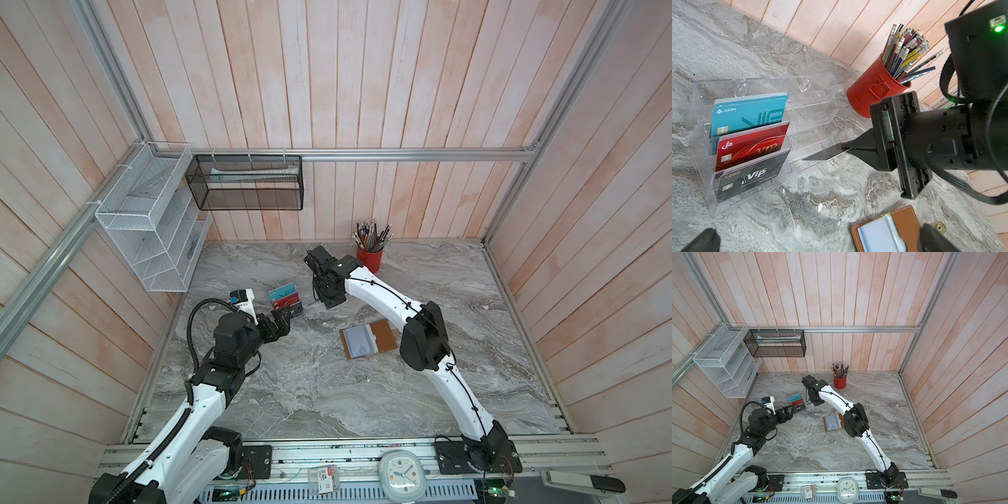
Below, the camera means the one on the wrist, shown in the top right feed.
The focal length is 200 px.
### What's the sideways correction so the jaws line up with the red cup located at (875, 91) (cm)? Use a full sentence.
Lining my fingers up with the red cup located at (875, 91) takes a sideways move of 13.5 cm to the right.

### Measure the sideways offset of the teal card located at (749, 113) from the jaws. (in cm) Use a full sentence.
The off-center distance of the teal card located at (749, 113) from the gripper centerline is 6.9 cm to the left.

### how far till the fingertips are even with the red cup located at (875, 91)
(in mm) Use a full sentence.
Along where the gripper points, the separation between its tips and the red cup located at (875, 91) is 366 mm.

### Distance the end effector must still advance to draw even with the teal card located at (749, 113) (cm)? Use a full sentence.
The along-axis distance from the fingertips to the teal card located at (749, 113) works out to 13.7 cm.

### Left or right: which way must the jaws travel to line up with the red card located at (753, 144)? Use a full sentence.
To bring the tool in line with the red card located at (753, 144), nudge it left.

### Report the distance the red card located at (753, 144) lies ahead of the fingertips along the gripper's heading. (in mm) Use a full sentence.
The remaining forward travel before the fingers are even with the red card located at (753, 144) is 133 mm.

